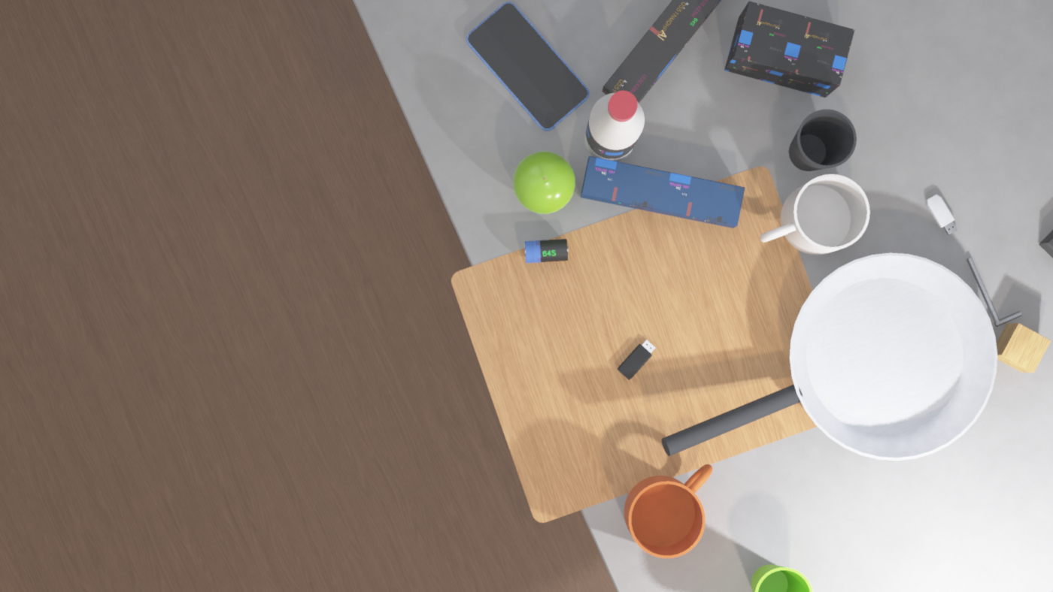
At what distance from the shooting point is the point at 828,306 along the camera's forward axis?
1.693 m

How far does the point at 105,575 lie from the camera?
97.36 inches

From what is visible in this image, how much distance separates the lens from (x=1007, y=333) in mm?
1675

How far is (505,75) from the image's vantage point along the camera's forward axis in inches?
66.91

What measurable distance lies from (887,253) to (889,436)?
0.218 m

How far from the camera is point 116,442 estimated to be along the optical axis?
2482 mm

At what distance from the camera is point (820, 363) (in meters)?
1.690

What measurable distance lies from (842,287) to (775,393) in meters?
0.154

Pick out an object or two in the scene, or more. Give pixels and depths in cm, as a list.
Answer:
- box [789,49]: 162.8 cm
- phone [527,66]: 170.0 cm

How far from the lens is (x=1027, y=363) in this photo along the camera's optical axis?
1653 millimetres

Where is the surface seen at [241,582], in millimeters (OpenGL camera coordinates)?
(-494, -497, -2473)

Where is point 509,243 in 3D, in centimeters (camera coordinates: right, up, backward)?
(-2.0, 6.3, -170.0)

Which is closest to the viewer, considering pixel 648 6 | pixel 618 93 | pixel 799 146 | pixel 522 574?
pixel 618 93

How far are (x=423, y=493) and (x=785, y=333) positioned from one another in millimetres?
970

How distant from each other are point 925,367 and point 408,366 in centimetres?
104.8

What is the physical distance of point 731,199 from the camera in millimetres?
1666

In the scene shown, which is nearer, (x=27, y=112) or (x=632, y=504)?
(x=632, y=504)

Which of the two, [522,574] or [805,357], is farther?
[522,574]
